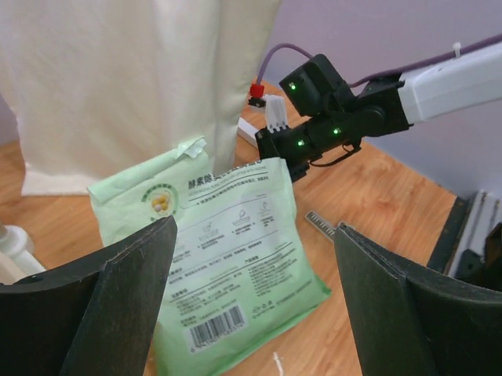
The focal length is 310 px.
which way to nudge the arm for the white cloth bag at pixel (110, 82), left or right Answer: It's left for the white cloth bag.
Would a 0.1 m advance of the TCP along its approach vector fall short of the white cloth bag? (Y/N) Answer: Y
